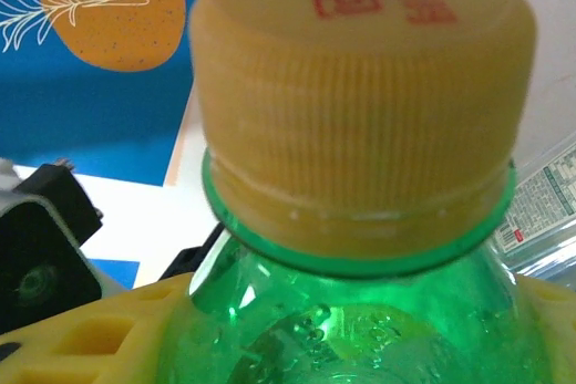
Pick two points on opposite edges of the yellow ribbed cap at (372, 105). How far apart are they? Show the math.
Real span ~ 4.8 cm
Edges: (201, 105), (522, 105)
Span in the image = 522 - 201 = 321 px
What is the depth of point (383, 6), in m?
0.064
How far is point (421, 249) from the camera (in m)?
0.065
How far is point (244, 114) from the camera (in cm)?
5.9
